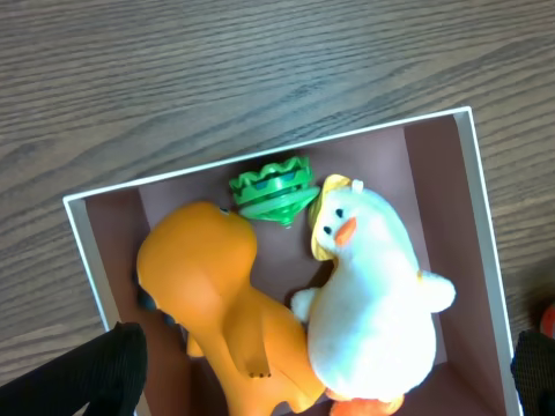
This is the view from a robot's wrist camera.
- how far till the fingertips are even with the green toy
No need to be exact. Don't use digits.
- twelve centimetres
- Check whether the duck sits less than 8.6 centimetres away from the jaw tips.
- no
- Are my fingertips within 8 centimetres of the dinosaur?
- no
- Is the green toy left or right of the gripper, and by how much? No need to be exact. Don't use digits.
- left by three centimetres
